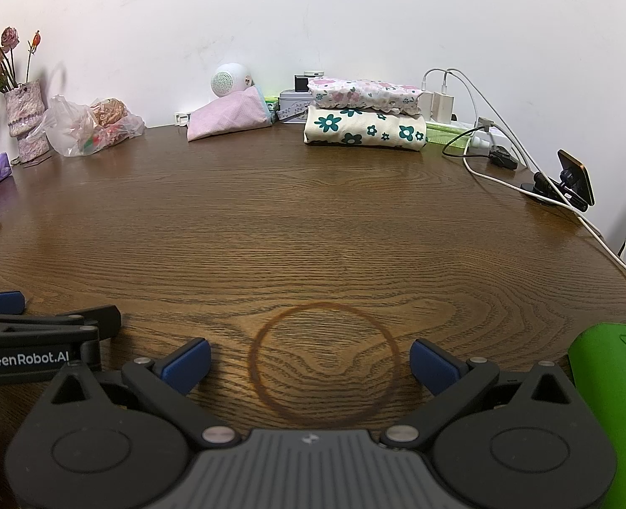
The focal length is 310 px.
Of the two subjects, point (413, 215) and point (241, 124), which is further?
point (241, 124)

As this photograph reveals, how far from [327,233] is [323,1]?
1.805ft

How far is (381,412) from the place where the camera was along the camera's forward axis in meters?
0.130

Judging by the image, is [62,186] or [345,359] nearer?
[345,359]

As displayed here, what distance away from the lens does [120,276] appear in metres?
0.206

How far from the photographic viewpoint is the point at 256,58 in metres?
0.570

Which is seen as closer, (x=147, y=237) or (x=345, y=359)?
(x=345, y=359)

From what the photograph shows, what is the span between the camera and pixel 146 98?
624mm

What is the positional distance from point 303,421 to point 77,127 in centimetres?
71.8

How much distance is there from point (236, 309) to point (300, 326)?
4.1 centimetres

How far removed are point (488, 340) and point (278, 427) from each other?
0.128 m

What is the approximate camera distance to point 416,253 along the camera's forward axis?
0.754 feet

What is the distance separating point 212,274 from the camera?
209 millimetres

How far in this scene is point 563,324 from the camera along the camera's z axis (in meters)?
0.167

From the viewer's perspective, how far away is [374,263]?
21.9cm

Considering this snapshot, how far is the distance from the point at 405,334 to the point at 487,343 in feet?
0.171

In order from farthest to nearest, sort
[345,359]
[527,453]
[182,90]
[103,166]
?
[182,90]
[103,166]
[345,359]
[527,453]

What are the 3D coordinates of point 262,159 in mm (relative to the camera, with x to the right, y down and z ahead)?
(-65, -124, 397)

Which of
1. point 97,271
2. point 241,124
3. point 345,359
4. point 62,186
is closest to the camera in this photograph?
point 345,359

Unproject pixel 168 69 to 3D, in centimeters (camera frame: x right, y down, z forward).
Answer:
(-33.5, -43.6, 58.4)

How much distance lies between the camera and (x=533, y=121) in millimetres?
555

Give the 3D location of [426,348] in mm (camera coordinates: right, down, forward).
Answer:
(49, 40, 125)

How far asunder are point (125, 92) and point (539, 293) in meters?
0.887
